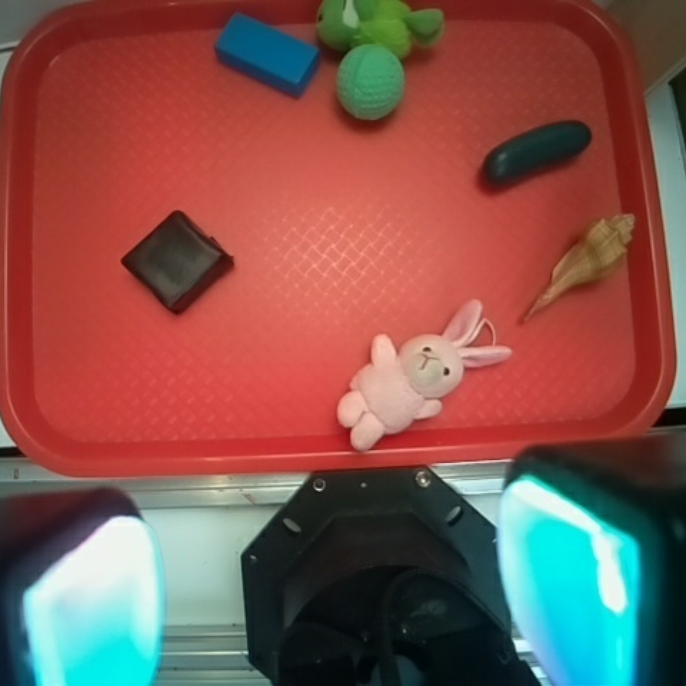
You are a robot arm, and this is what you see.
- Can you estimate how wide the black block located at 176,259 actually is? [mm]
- 43mm
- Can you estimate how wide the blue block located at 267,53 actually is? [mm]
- 35mm
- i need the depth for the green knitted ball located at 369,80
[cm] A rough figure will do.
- 26cm
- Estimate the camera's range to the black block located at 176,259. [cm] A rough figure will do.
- 26cm
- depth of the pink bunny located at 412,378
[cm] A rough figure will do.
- 25cm
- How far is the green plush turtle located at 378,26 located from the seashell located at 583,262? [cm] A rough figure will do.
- 18cm
